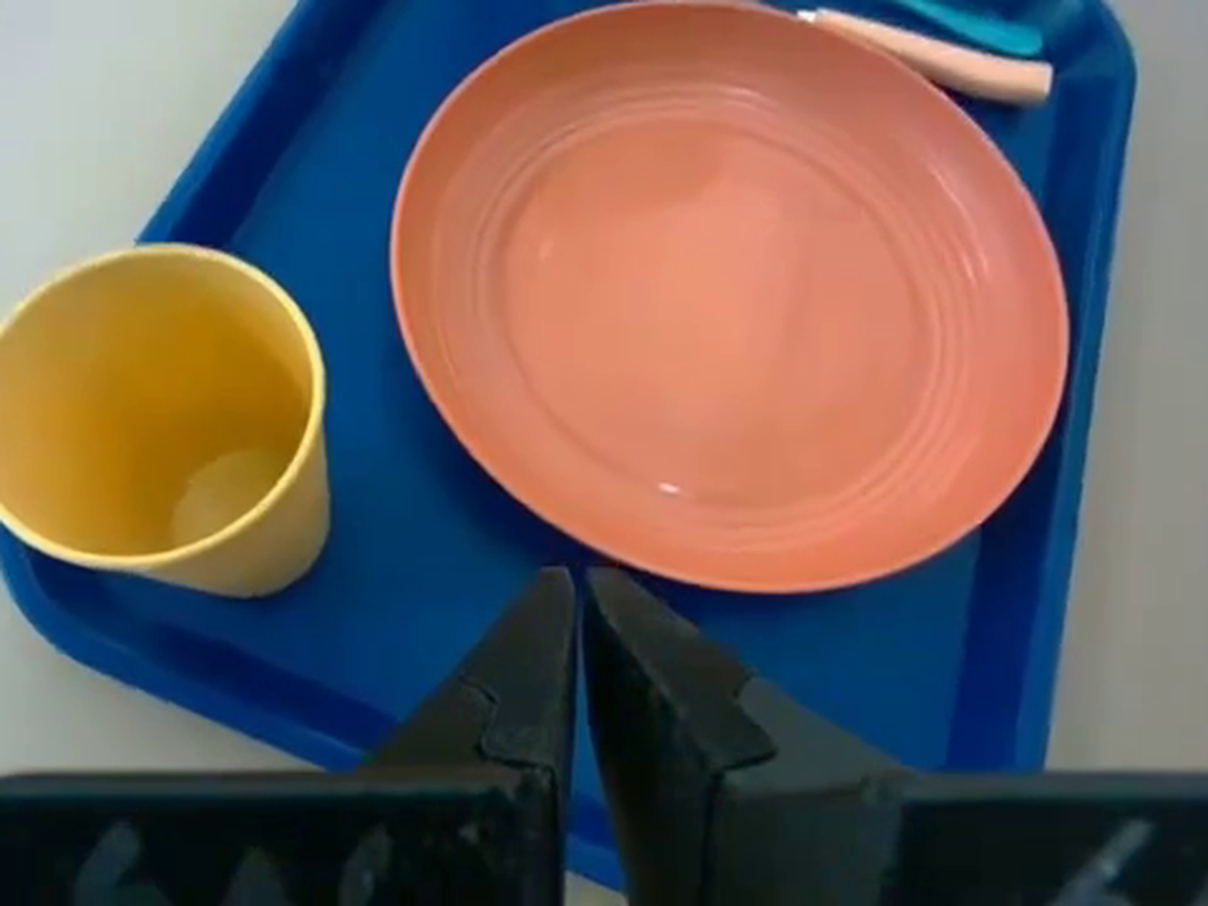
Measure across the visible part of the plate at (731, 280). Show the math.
Actual size ≈ 25.2 cm
Opposite edges: (420, 142), (1034, 449)
Size in the image = √((1034 − 420)² + (449 − 142)²) = 686 px
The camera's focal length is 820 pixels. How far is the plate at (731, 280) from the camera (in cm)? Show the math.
Distance = focal length × actual size ÷ size in the image = 820 × 25.2 ÷ 686 = 30.1 cm
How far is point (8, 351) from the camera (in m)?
0.205
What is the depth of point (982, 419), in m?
0.302
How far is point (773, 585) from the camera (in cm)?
27.2
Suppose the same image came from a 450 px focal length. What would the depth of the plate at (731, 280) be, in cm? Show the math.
Distance = focal length × actual size ÷ size in the image = 450 × 25.2 ÷ 686 = 16.5 cm
